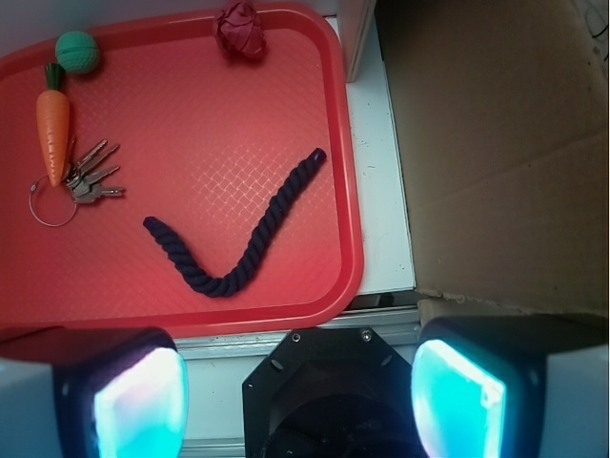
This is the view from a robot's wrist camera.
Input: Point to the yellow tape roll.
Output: Not in view
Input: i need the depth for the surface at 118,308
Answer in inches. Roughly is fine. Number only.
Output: 12
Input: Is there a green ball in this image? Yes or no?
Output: Yes
